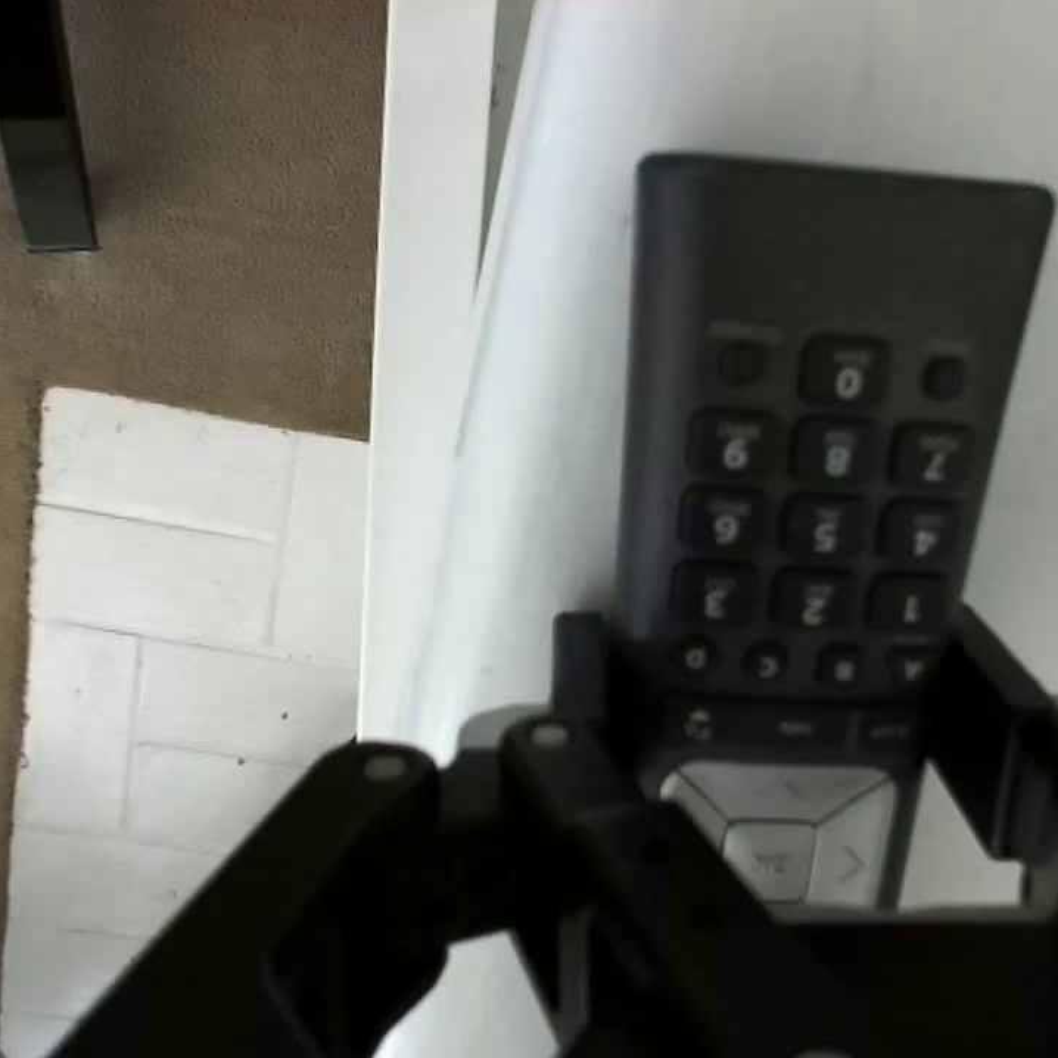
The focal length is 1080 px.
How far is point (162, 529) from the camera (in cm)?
142.6
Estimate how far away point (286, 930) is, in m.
0.093
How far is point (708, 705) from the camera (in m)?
0.144
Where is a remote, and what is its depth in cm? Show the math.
Location: (834, 282)
Edge pixels: (620, 521), (968, 552)
Size in pixels = sqrt((968 - 620)**2 + (552 - 521)**2) = 349 px
Actual size ~ 4.5 cm
Depth = focal length * actual size / size in pixels = 1080 * 4.5 / 349 = 13.9 cm
